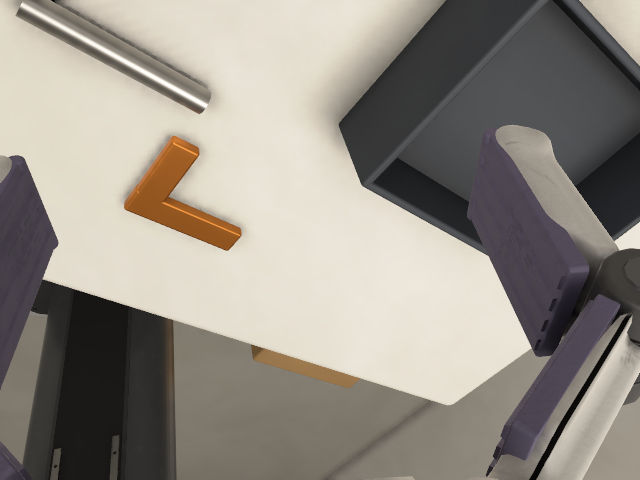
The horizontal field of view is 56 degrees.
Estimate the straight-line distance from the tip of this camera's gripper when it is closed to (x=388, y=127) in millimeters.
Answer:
190

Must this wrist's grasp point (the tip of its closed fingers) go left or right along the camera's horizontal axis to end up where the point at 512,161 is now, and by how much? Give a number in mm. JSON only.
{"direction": "right", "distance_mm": 51}

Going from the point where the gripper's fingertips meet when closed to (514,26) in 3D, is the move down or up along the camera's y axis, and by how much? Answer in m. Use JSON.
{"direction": "up", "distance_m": 0.083}

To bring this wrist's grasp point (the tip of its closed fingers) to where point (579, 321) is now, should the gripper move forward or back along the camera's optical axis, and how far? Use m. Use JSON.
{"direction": "back", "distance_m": 0.045}

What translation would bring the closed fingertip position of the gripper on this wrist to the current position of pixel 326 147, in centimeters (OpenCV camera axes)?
(1.7, -4.4, 23.1)

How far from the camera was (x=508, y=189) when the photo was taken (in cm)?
11.8

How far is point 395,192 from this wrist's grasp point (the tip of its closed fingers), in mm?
200

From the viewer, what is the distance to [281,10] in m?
0.303

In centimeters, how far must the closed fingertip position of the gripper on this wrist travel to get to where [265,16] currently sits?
19.6

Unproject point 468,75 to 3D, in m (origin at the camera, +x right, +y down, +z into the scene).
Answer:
(0.069, -0.077, 0.280)

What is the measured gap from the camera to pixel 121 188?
0.359m

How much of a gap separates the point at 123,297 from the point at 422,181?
0.728 feet

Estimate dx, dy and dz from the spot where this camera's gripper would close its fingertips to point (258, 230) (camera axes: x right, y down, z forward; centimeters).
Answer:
(-2.9, 0.6, 26.8)

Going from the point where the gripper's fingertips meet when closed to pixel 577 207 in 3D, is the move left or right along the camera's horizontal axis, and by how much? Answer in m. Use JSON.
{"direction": "right", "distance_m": 0.060}

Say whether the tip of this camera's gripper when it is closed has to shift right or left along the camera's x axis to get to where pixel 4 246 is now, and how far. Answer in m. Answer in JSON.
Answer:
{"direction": "left", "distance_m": 0.047}

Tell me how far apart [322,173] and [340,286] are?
4.40 inches

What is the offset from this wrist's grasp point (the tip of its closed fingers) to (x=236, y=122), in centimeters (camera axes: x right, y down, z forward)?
(-3.5, -5.5, 20.7)

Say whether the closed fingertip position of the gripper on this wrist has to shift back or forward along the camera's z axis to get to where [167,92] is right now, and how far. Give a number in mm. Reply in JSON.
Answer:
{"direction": "forward", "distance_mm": 172}

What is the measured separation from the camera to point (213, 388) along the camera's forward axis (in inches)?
79.25
